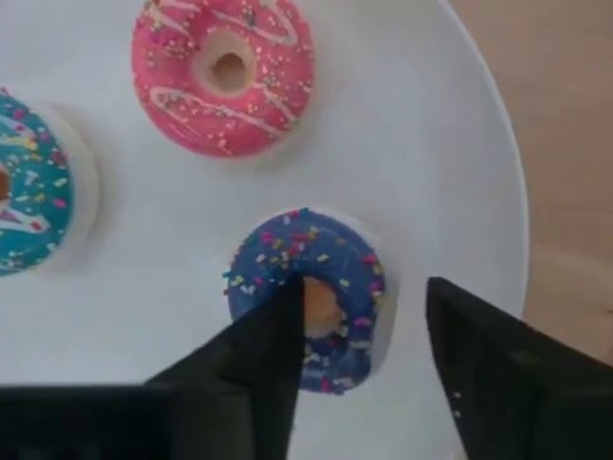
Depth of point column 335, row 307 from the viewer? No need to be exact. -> roughly 0.10 metres
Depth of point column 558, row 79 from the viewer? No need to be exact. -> roughly 0.12 metres
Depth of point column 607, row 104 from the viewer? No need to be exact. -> roughly 0.12 metres
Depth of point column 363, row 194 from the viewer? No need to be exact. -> roughly 0.11 metres
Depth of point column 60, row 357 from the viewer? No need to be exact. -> roughly 0.12 metres
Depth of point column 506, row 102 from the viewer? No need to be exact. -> roughly 0.12 metres
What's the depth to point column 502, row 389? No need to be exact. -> roughly 0.07 metres
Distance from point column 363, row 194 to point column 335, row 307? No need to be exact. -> roughly 0.03 metres
